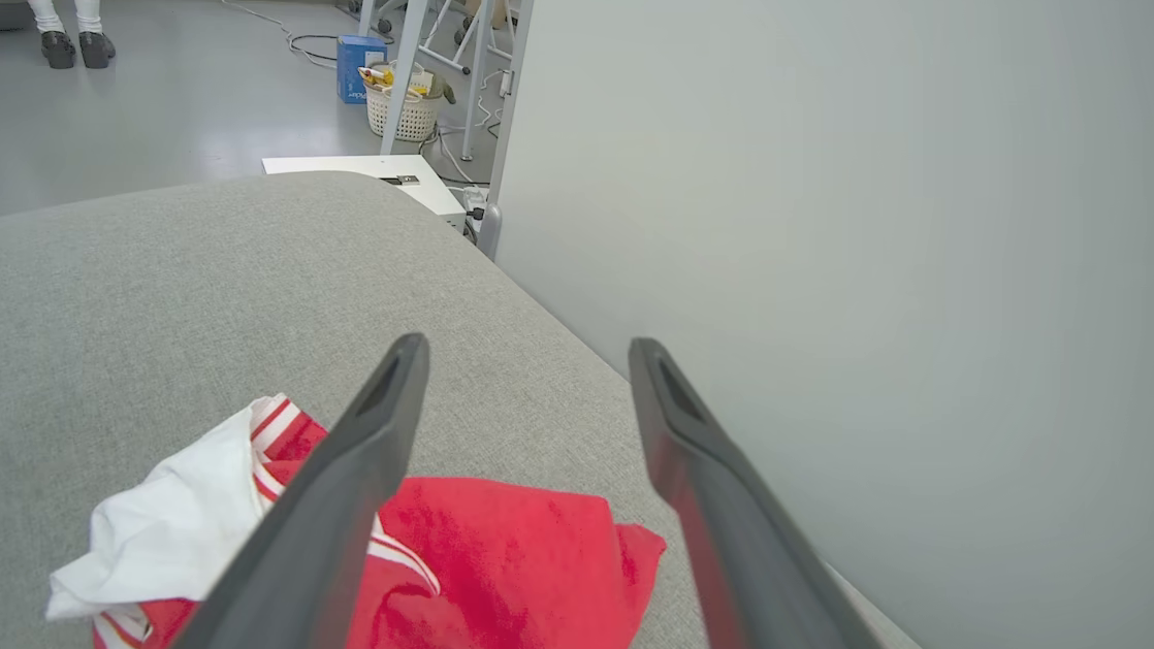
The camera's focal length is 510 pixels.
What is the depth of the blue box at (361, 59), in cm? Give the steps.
True size ≈ 21.2 cm
Edges: (361, 36), (361, 103)
Size in the image = 103 − 36 = 67 px
Distance from the camera = focal length × true size / size in the image = 510 × 21.2 / 67 = 161.4 cm
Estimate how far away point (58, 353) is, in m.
0.33
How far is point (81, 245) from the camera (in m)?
0.42
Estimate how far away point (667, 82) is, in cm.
52.5
